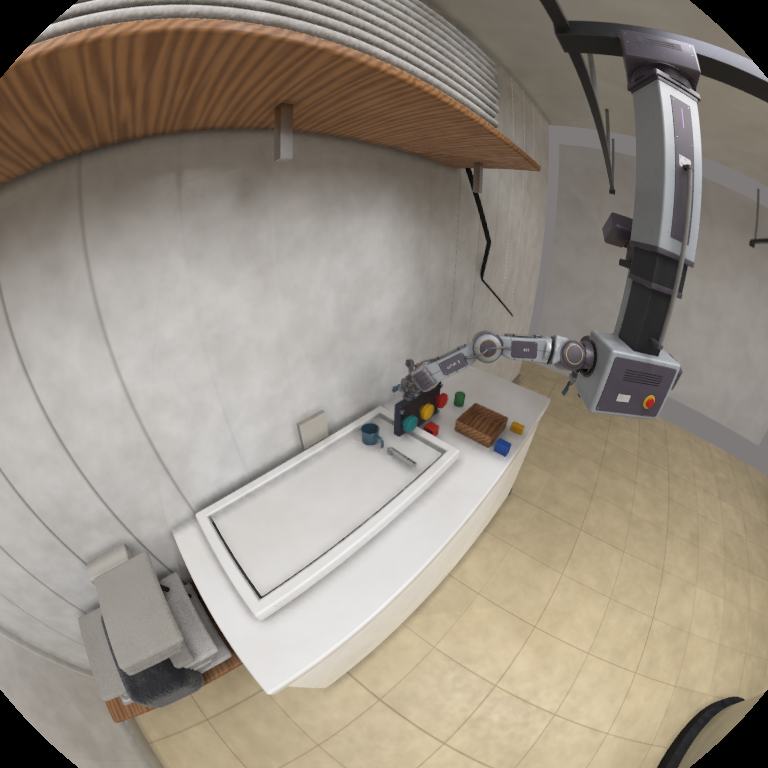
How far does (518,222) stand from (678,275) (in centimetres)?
174.1

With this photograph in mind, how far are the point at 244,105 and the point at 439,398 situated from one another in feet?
3.982

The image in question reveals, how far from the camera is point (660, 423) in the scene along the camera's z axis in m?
2.463

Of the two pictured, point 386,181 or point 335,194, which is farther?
point 386,181

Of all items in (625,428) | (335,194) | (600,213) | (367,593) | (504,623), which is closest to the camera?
(367,593)

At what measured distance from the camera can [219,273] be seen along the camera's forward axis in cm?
64.8

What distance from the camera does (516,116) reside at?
1343 mm

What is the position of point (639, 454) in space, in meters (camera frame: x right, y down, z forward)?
(2.532, 0.699, 2.101)

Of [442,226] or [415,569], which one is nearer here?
[415,569]

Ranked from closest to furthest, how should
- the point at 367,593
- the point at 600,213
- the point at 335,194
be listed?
1. the point at 367,593
2. the point at 335,194
3. the point at 600,213

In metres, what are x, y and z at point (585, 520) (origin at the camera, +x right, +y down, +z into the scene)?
(1.452, 0.984, 1.627)

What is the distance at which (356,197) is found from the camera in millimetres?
853

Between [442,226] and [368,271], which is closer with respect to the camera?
[368,271]

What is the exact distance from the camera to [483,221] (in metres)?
1.325

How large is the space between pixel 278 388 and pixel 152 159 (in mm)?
782

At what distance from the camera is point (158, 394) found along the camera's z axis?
628 mm

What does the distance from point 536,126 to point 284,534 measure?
3.223 meters

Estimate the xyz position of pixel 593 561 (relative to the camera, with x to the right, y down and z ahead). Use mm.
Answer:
(1367, 1158, 1341)

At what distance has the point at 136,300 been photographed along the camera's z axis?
0.507m

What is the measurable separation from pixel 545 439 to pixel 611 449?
29.31 inches

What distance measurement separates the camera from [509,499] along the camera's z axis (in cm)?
187.7

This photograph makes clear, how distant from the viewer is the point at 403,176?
3.116ft

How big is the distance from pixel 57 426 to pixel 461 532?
137.1 centimetres
